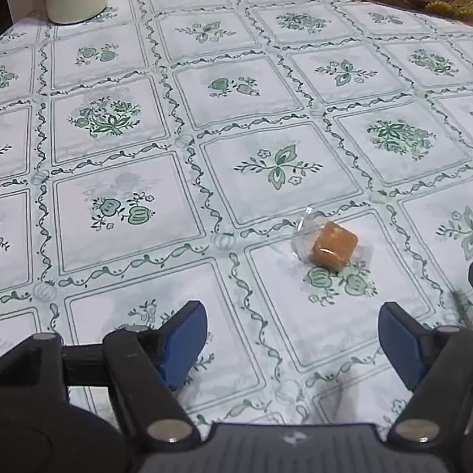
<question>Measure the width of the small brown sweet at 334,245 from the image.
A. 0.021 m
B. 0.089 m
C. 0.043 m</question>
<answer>A</answer>
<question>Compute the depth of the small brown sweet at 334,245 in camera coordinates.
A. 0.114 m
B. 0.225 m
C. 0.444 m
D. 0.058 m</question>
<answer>B</answer>
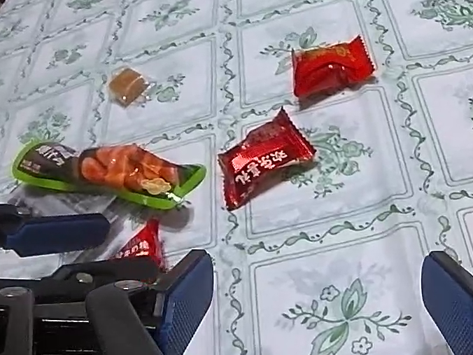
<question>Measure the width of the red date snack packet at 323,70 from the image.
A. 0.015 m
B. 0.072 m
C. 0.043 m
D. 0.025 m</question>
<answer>D</answer>
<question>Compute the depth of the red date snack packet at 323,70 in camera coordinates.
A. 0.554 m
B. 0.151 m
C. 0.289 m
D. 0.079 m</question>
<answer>C</answer>
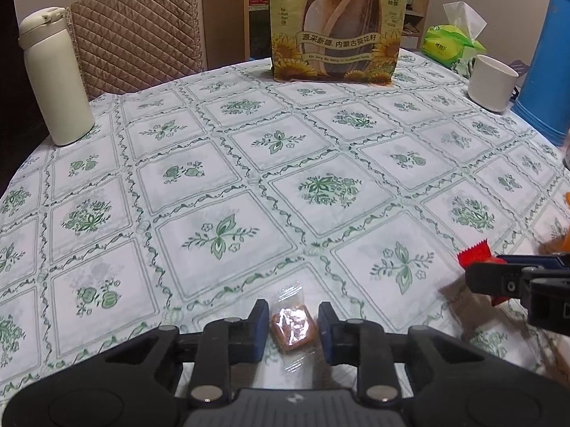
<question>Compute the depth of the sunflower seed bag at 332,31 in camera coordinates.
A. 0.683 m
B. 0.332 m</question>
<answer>B</answer>
